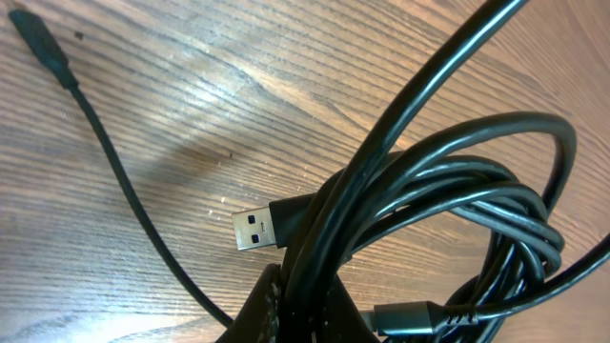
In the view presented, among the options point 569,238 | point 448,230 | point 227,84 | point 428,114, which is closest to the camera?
point 227,84

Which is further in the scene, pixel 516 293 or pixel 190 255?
pixel 190 255

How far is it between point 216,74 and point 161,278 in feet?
0.41

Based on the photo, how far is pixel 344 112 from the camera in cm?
22.6

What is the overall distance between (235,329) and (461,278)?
1.147ft

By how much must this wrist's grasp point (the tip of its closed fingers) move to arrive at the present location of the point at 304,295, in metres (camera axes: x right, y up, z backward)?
(0.001, 0.002, 0.017)

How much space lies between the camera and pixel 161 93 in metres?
0.17

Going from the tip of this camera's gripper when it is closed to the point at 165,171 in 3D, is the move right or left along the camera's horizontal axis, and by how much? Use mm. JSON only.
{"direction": "left", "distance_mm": 79}

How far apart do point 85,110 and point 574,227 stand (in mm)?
614

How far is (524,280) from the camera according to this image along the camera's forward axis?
0.13 metres

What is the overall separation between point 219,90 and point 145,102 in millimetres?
40

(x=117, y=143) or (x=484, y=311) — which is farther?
(x=117, y=143)

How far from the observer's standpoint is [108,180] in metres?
0.16

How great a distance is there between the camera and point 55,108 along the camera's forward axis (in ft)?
0.48

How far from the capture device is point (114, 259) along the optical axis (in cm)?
17.1

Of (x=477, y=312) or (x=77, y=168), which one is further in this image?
(x=77, y=168)

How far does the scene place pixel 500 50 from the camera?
0.30 m

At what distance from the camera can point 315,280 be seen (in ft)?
0.26

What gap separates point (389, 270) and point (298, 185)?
129mm

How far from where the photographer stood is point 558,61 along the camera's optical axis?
35.6 centimetres

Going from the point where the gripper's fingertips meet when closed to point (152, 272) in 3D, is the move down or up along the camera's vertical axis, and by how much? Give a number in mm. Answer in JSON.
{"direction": "down", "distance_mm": 25}

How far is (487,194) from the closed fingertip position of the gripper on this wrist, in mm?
66

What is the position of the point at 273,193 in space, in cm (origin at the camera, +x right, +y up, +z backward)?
(-2.2, -1.5, -21.0)

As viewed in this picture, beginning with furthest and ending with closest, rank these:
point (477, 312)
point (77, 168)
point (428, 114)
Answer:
point (428, 114) > point (77, 168) > point (477, 312)

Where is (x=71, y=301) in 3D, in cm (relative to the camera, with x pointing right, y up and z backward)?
(-12.6, -6.9, -16.4)

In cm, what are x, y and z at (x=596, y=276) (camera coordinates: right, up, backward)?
(51.7, -18.6, -54.7)

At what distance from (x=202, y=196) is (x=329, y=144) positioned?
0.10 metres
